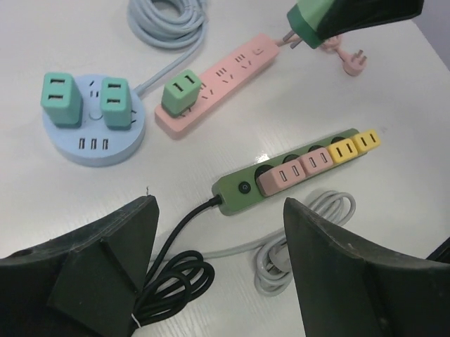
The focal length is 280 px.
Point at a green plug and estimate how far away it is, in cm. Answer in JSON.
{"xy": [181, 90], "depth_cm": 30.7}
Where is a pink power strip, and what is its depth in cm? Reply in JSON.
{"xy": [254, 56], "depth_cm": 41.0}
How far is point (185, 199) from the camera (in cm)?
34.2
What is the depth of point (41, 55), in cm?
34.5
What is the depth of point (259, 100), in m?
0.42
